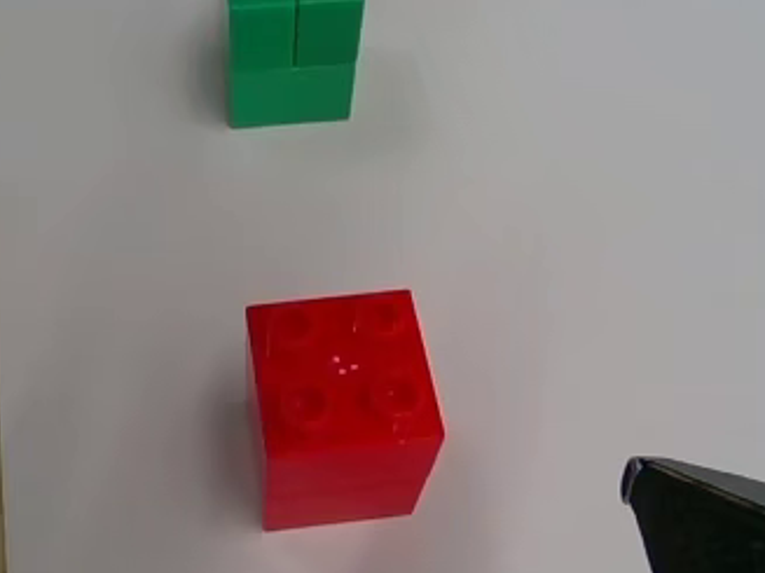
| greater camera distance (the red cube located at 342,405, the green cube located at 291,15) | The green cube. |
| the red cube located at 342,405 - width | 0.03 m. |
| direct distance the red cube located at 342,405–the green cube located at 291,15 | 0.10 m. |
